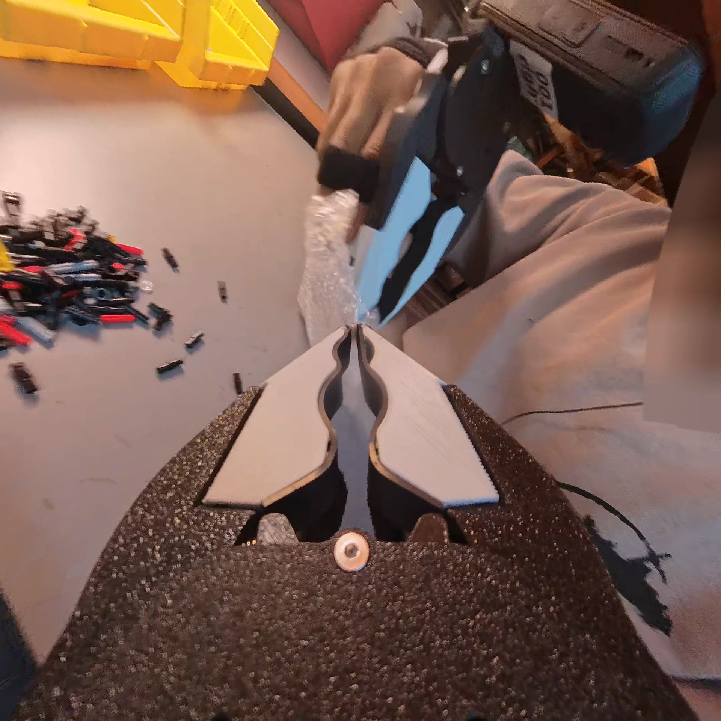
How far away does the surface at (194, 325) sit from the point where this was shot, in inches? 9
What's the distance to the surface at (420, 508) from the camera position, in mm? 67
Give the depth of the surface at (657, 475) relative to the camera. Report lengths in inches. 9
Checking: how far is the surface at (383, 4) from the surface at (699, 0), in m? 3.90
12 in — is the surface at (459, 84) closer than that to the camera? Yes
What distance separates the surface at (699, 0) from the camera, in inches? 98
